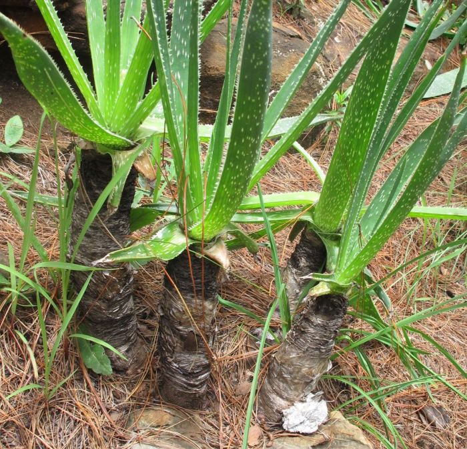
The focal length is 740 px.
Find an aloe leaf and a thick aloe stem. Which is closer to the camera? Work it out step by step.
Aloe leaf: pixel (413, 185), depth ≈ 115.5 cm
Thick aloe stem: pixel (98, 243), depth ≈ 129.7 cm
Depths: 115.5 < 129.7
Closer to the camera: aloe leaf
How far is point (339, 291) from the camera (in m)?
1.306
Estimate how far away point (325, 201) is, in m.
1.337
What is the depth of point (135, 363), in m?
1.444
